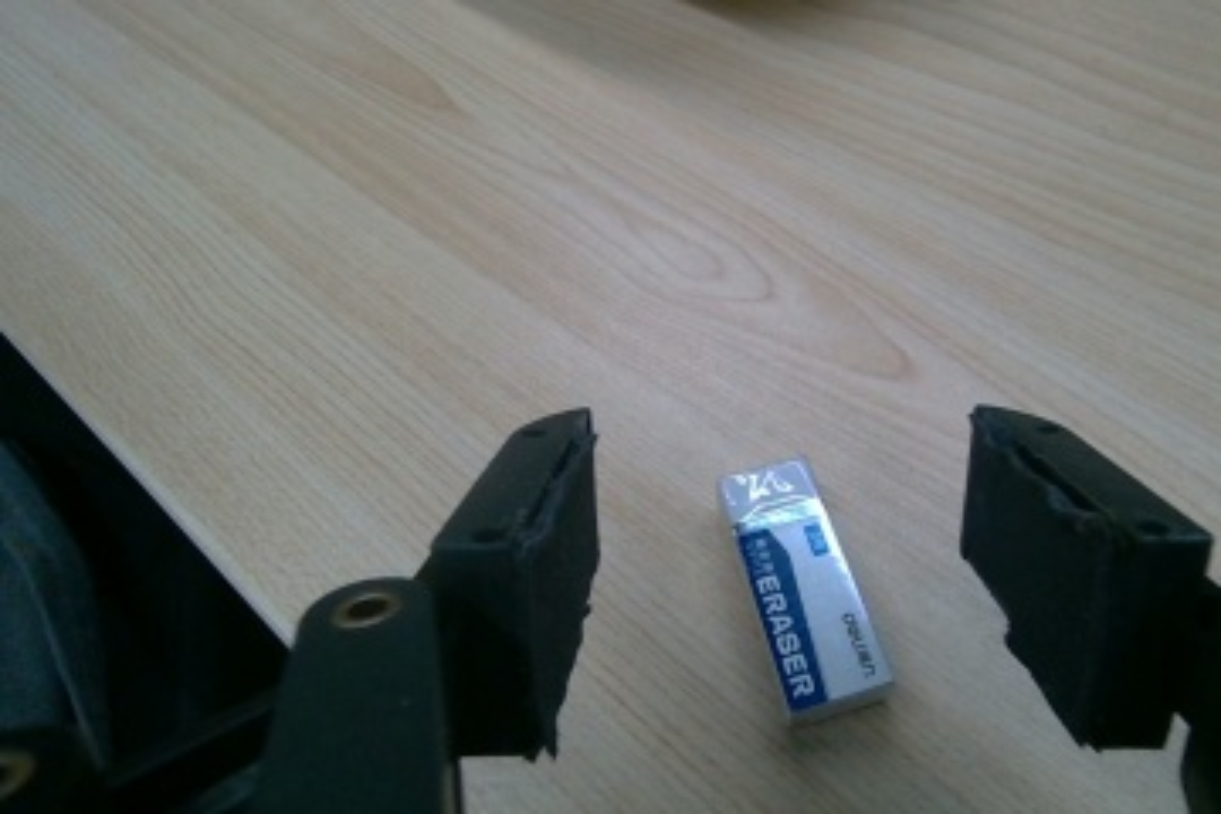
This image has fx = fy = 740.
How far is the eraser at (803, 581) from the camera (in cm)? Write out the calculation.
Actual size: about 4.3 cm
Opposite edges: (768, 467), (843, 706)
Size in pixels = sqrt((843 - 768)^2 + (706 - 467)^2) = 250 px
Depth = focal length * actual size / size in pixels = 740 * 4.3 / 250 = 12.7 cm
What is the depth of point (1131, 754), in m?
0.117
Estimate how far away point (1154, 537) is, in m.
0.067
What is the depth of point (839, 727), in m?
0.122
